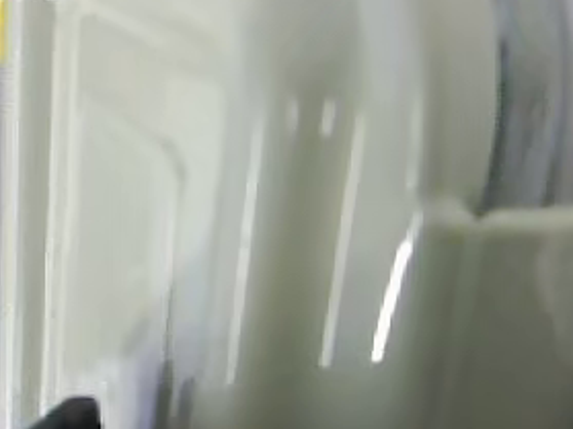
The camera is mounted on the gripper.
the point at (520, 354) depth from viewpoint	0.093 m
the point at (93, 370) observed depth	0.130 m
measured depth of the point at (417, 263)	0.089 m
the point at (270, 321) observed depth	0.096 m
